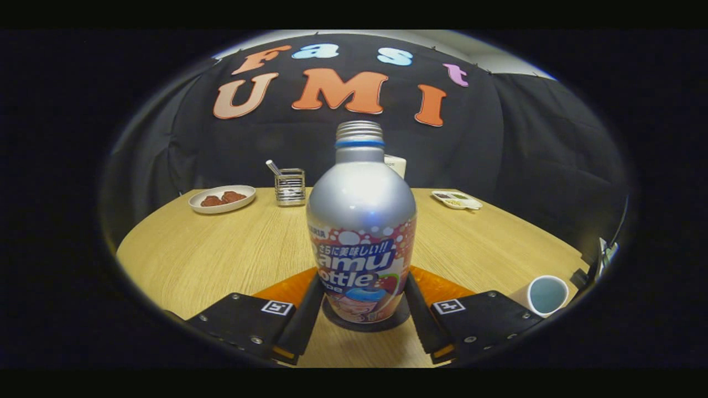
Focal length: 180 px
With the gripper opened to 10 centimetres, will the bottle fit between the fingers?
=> Yep.
